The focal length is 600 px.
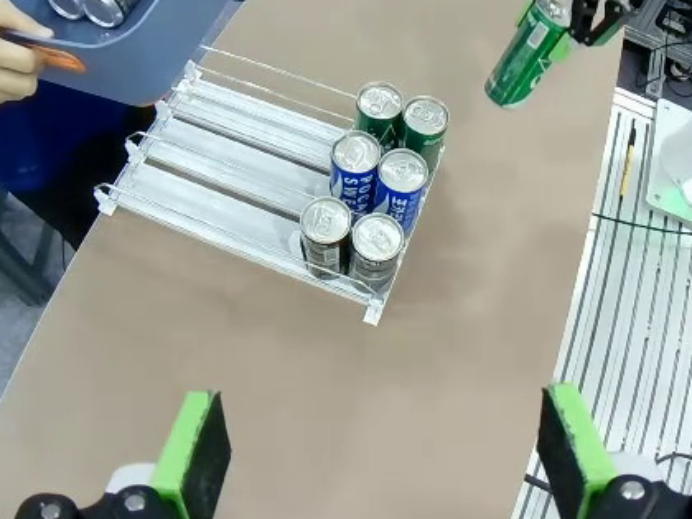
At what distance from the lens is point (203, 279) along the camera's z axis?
695mm

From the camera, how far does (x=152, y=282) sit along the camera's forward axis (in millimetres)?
690

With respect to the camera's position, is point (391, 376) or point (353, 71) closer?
point (391, 376)

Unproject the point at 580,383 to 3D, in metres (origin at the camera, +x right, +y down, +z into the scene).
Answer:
(0.334, 0.182, 0.797)

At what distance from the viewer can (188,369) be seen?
2.147ft

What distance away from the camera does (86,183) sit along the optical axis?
86.1 cm

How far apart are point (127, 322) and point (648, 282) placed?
0.760 m

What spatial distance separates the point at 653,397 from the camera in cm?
79.2

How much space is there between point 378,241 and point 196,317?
241 millimetres

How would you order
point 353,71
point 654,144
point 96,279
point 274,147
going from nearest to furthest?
point 96,279 < point 274,147 < point 353,71 < point 654,144

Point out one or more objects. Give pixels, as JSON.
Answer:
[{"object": "clear three-lane wire dispenser", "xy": [219, 152]}]

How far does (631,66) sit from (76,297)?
6.788ft

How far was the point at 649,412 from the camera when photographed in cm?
78.3

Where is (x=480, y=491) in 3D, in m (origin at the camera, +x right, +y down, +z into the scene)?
(0.145, 0.260, 0.615)

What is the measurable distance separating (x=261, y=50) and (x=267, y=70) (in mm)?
41

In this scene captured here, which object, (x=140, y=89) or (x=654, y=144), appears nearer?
(x=140, y=89)

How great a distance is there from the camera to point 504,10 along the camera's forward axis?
87.8cm

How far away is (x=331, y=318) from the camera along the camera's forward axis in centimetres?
68.4
